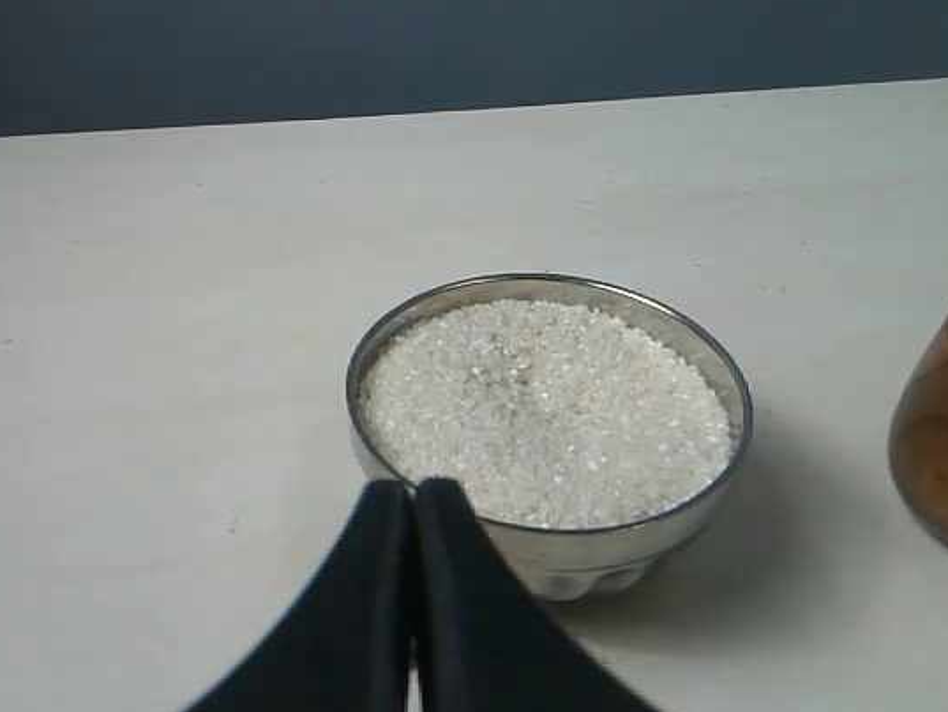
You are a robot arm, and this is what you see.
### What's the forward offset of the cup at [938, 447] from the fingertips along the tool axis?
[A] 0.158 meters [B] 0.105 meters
A

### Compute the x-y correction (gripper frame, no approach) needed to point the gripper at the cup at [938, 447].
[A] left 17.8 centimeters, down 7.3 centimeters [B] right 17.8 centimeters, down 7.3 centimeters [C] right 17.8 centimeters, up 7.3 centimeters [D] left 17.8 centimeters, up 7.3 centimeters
B

